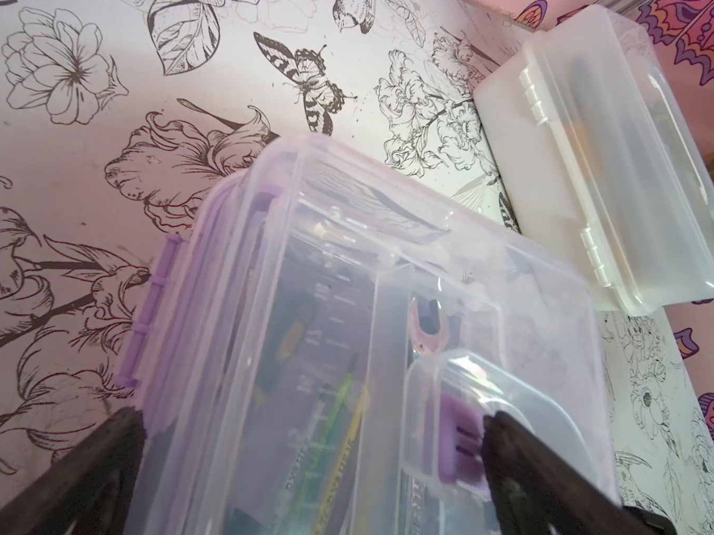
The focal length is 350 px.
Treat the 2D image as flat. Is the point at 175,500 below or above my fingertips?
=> below
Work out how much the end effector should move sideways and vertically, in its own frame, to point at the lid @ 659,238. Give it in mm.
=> 290 mm right, then 51 mm down
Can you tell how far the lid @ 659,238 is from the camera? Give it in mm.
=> 296 mm
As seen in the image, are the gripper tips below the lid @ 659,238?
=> yes
